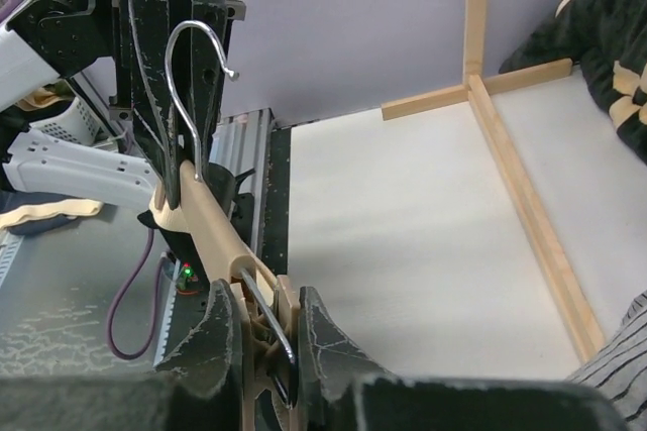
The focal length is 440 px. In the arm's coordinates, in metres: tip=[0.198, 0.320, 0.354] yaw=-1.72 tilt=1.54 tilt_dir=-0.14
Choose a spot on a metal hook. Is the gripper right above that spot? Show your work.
Metal hook: at (192, 24)
Where the gripper would land: (275, 292)
Offset right in the picture: about -0.046 m
Offset up in the picture: about 0.176 m
Picture right, in the arm's axes = (cos(yaw), sin(yaw)) = (cos(-1.72), sin(-1.72)) = (-0.149, -0.989)
Picture up, in the arm's axes = (-sin(yaw), cos(yaw)) = (0.989, -0.149)
Move = offset right * picture right + offset up * picture up = -0.046 * (-0.149, -0.989) + 0.176 * (0.989, -0.149) = (0.181, 0.019) m
Goal = tip + move = (0.198, 0.320) + (0.181, 0.019) = (0.379, 0.339) m
Length of the move = sqrt(0.181^2 + 0.019^2) = 0.182 m
Lined up (within 0.02 m)? 0.182 >= 0.02, so no
